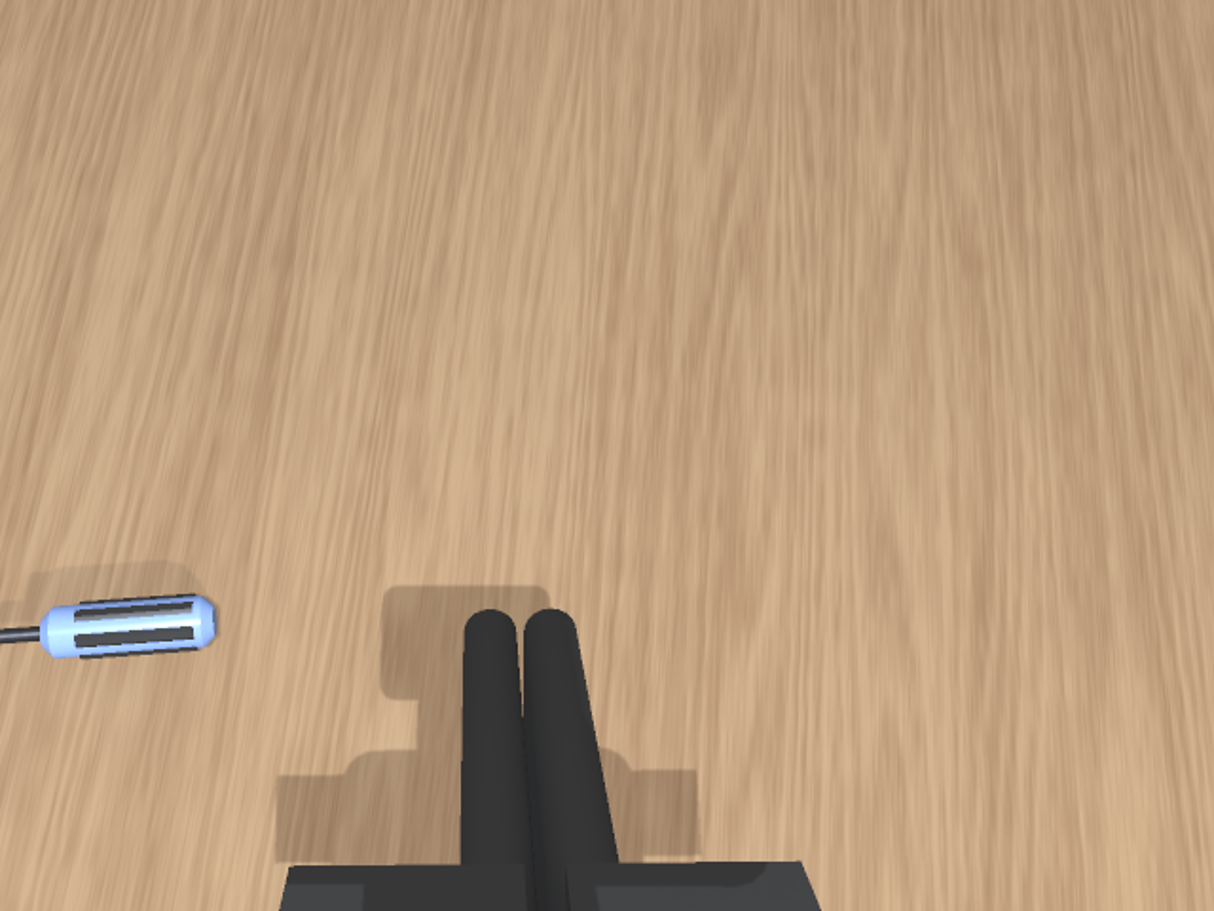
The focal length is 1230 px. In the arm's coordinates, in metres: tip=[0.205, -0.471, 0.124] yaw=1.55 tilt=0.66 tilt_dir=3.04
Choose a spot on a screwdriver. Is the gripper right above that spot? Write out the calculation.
Screwdriver: at (67, 631)
Where the gripper would land if it went straight down: (450, 828)
Offset right in the picture ≈ -0.104 m
Offset up in the picture ≈ 0.050 m
Picture right, in the arm's axes = (cos(yaw), sin(yaw)) = (cos(1.55), sin(1.55)) = (0.021, 1.000)
Picture up, in the arm's axes = (-sin(yaw), cos(yaw)) = (-1.000, 0.021)
Move = offset right * picture right + offset up * picture up = -0.104 * (0.021, 1.000) + 0.050 * (-1.000, 0.021) = (-0.052, -0.103) m
Goal = tip + move = (0.205, -0.471) + (-0.052, -0.103) = (0.153, -0.574) m
Length of the move = sqrt((-0.052)^2 + (-0.103)^2) = 0.115 m
Lined up (within 0.02 m)? 0.115 >= 0.02, so no
